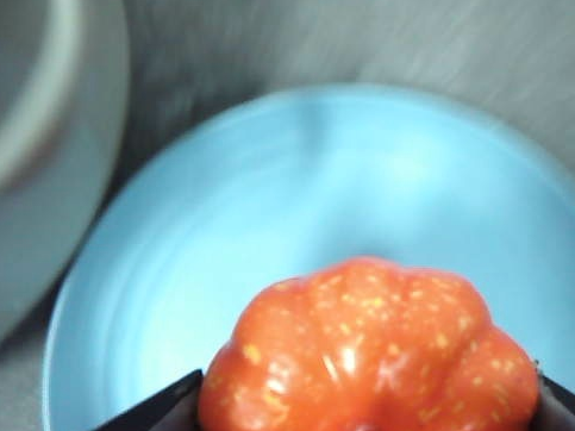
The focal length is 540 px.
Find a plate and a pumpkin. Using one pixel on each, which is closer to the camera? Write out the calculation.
Plate: at (333, 199), depth ≈ 21.1 cm
Pumpkin: at (368, 407), depth ≈ 10.5 cm
Comparison: 10.5 < 21.1
Answer: pumpkin
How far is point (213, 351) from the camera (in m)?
0.200
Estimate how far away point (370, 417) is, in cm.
10.5
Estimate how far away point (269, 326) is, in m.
0.110
